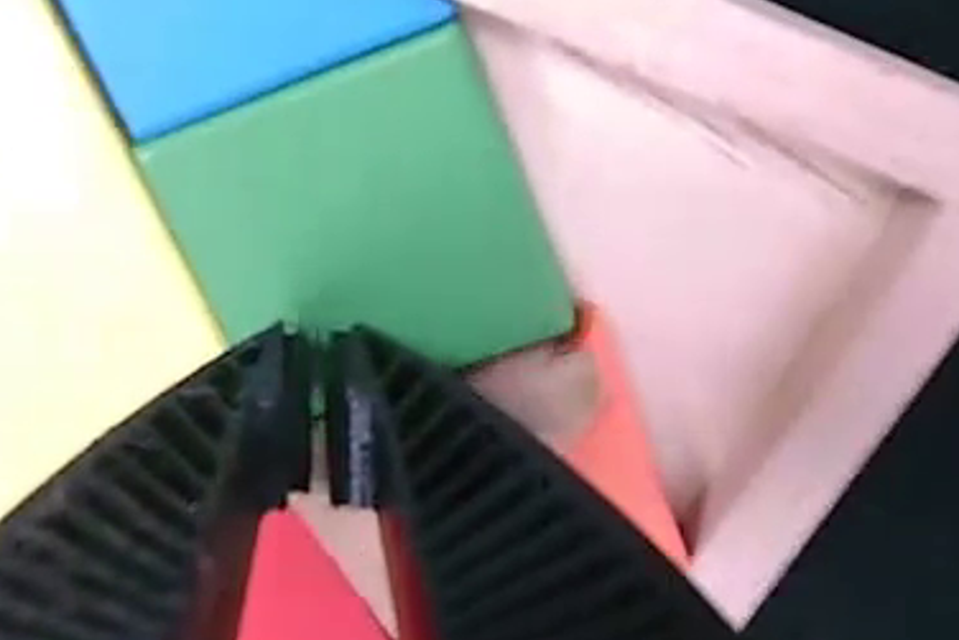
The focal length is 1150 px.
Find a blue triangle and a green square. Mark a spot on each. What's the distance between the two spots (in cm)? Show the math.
Blue triangle: at (200, 11), depth ≈ 11.6 cm
Green square: at (353, 197), depth ≈ 12.3 cm
Offset across the image ≈ 2.4 cm
Depth offset = 12.3 − 11.6 = 0.7 cm
Distance = √(offset across the image² + depth offset²) = √(2.4² + 0.7²) = 2.5 cm
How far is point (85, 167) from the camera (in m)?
0.13
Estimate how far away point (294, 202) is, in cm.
12.4
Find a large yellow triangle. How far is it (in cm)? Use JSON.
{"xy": [19, 307], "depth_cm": 13.2}
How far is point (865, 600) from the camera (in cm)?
15.0
